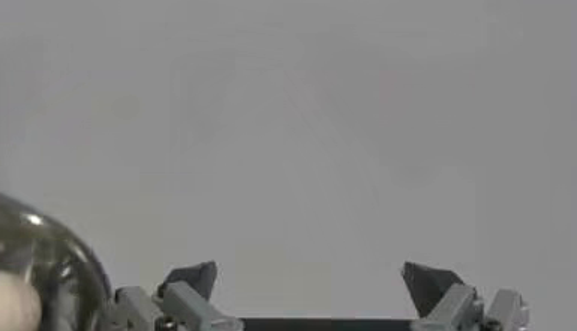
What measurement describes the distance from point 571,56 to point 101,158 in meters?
0.589

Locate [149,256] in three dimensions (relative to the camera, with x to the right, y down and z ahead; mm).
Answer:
(-184, 120, 650)

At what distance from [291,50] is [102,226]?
1.276ft

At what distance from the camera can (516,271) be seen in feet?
1.327

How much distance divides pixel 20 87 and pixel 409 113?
2.185 ft

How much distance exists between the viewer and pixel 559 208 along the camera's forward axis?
38.5 centimetres

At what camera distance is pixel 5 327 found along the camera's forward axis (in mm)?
384

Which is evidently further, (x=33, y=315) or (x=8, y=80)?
(x=8, y=80)

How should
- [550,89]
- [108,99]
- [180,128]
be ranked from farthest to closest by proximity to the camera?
[108,99] → [180,128] → [550,89]

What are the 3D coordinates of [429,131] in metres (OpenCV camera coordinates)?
(0.126, -0.031, 0.439)

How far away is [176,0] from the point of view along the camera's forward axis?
1.970ft

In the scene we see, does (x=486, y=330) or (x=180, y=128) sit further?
(x=180, y=128)

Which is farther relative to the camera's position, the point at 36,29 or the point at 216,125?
the point at 36,29

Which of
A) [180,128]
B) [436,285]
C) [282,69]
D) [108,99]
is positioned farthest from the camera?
[108,99]

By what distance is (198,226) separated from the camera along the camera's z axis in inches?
23.44

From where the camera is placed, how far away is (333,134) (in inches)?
19.29

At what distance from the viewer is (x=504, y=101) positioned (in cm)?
40.4

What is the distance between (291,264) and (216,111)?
0.641ft

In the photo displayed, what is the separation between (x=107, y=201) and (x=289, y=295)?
1.049ft

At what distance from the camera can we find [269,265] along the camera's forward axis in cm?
54.0

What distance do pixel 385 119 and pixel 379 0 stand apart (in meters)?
0.112

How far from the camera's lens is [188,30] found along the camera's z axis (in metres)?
0.592

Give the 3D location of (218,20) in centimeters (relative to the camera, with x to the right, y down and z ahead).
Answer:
(-8.2, -16.8, 56.5)
